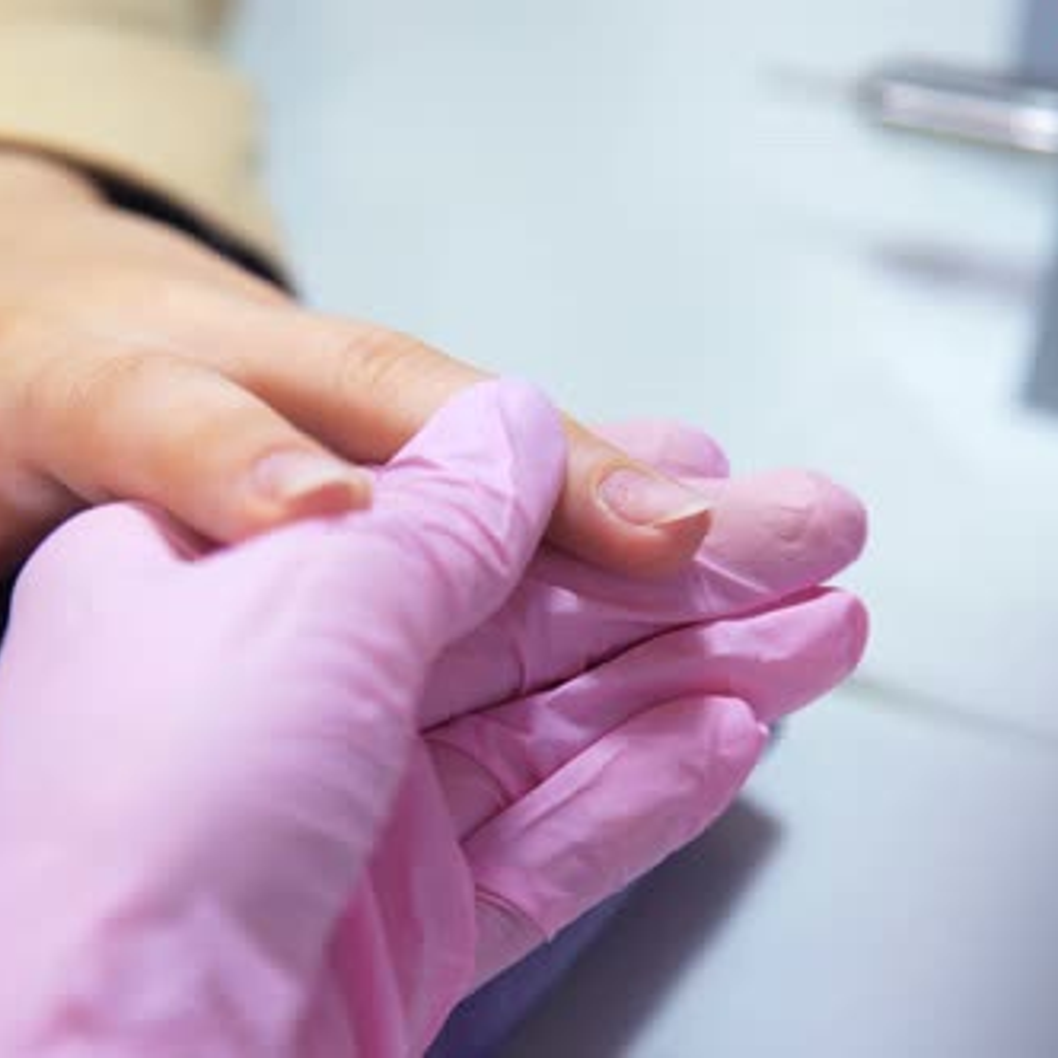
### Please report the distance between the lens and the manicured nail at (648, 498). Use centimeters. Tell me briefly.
The manicured nail at (648, 498) appears at a camera distance of 25.5 centimeters.

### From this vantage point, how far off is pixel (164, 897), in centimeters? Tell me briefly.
The camera is separated from pixel (164, 897) by 20.3 centimeters.

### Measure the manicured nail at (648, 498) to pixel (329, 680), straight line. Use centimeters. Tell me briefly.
The estimated distance from pixel (329, 680) to the manicured nail at (648, 498) is 5.1 centimeters.

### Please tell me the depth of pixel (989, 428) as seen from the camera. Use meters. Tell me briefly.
Measured from the camera, pixel (989, 428) is 0.350 meters away.

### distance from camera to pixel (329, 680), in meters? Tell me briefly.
Along the camera's viewing axis, pixel (329, 680) is 0.218 meters out.

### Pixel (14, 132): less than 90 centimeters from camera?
Yes.

